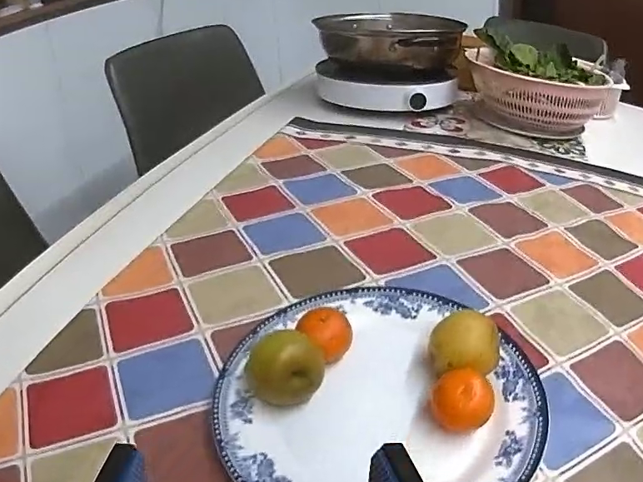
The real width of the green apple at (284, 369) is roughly 4.9 cm.
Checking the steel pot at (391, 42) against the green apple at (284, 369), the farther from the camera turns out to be the steel pot.
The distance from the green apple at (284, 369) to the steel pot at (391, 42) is 59.0 cm.
